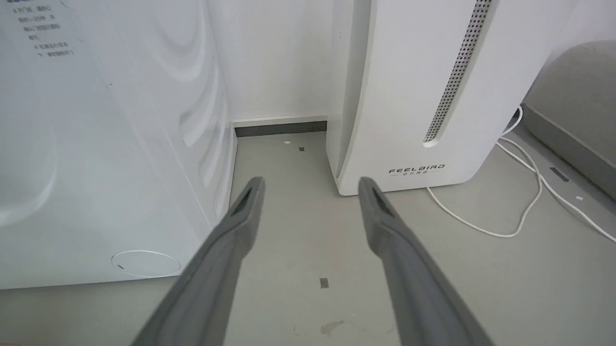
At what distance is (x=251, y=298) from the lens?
1.535ft

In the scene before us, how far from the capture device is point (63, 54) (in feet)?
0.612

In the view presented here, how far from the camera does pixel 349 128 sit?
1.720 ft

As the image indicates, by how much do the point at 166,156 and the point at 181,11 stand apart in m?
0.288

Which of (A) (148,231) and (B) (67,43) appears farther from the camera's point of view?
(A) (148,231)

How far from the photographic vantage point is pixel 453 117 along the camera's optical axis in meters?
0.485

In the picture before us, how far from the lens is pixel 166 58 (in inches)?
13.11

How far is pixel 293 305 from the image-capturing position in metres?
0.459

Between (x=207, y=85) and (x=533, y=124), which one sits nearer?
(x=207, y=85)

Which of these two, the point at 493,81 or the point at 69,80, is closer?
the point at 69,80

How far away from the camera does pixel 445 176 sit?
2.082 feet

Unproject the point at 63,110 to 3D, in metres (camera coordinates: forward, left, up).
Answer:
(0.217, 0.233, 0.057)

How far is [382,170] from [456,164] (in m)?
0.198

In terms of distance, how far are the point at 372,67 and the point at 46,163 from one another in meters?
0.467

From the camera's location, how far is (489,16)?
1.176 feet

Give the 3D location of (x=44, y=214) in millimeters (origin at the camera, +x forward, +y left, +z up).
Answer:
(303, 354, -59)

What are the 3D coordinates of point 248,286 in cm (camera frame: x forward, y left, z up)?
(48.5, 12.1, -23.8)

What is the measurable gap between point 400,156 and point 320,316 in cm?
37.9

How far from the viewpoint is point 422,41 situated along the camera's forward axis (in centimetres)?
37.0

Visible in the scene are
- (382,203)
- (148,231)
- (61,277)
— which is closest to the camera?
(382,203)

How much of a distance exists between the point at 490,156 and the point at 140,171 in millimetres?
961

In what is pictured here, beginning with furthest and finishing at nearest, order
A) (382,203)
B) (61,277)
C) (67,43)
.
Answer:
(61,277) → (67,43) → (382,203)

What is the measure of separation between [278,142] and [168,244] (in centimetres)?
53.6
